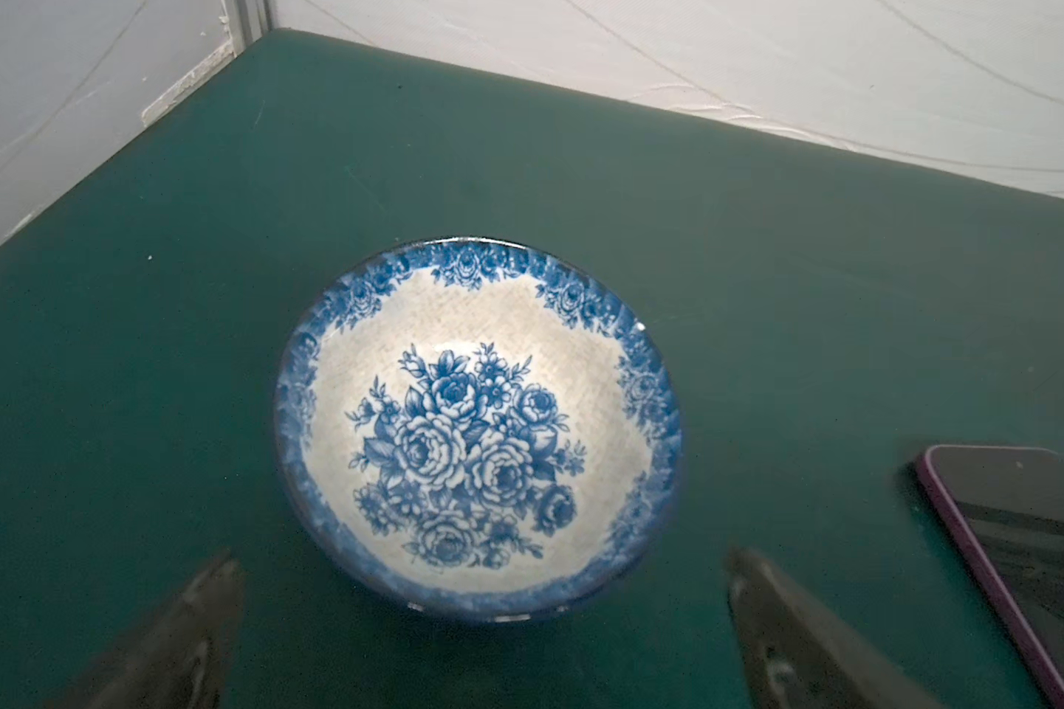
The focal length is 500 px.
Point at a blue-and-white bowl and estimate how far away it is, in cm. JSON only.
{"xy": [478, 431], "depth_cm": 18.5}
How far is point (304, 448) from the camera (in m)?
0.132
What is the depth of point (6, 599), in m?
0.141
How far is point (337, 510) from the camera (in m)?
0.131
